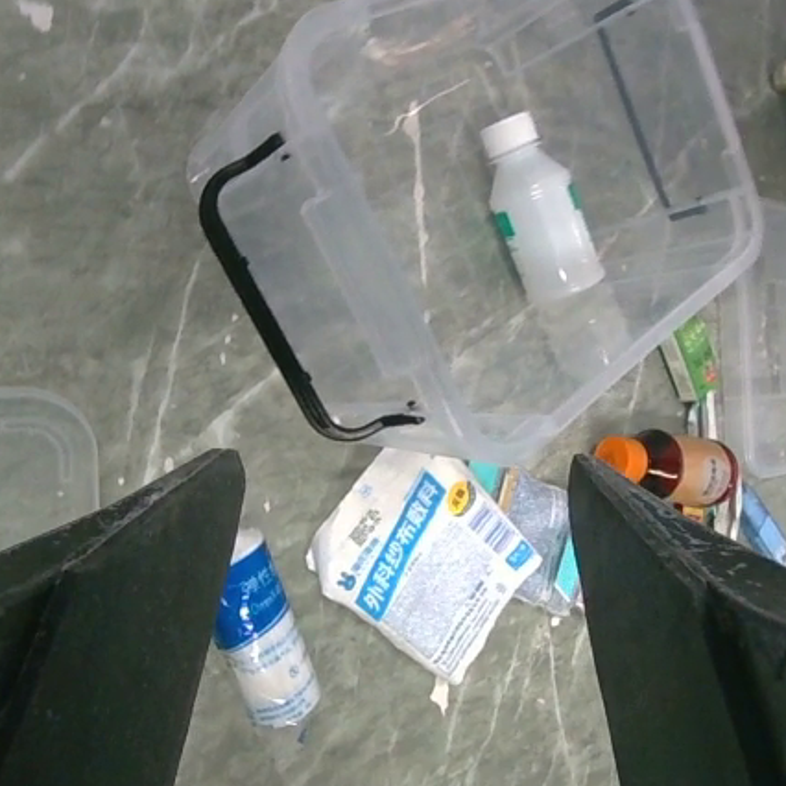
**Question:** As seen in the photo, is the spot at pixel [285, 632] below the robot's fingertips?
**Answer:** yes

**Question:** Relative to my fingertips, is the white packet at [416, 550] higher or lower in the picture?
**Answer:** lower

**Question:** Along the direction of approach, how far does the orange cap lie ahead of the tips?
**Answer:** 16.0cm

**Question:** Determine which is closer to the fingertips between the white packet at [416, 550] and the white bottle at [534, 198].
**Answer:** the white packet

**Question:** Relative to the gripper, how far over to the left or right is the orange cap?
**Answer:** 11.0cm right

